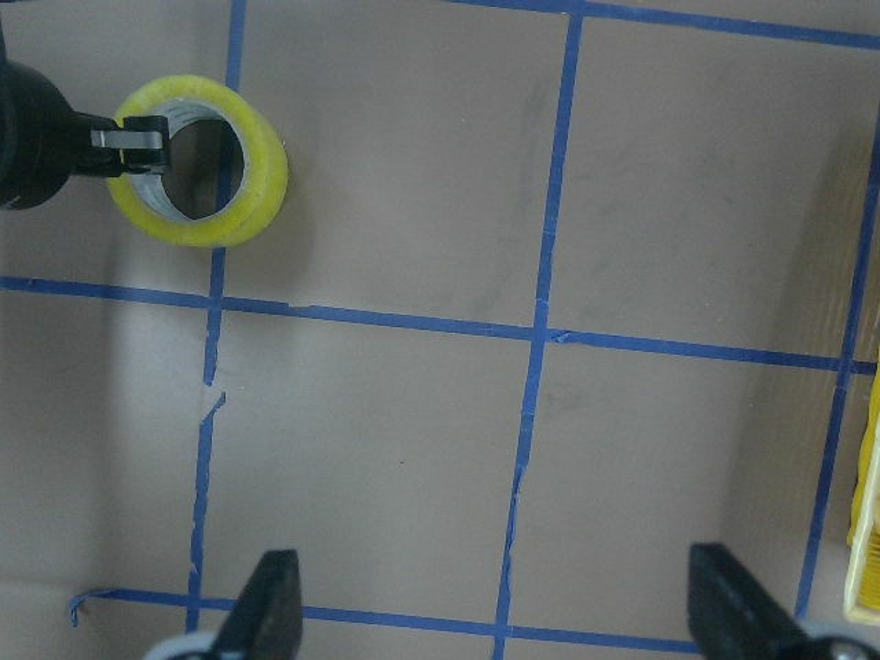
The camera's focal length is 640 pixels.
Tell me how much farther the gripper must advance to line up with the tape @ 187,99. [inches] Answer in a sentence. Along the tool axis, the tape @ 187,99 sits beyond the tool tip by 11.0 inches.
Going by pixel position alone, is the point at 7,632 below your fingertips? Yes.
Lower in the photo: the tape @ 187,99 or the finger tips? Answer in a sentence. The finger tips are lower in the photo.
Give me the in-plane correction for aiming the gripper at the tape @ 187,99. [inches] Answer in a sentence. To point right at the tape @ 187,99, I need to shift 7.2 inches to the left and 7.2 inches up.
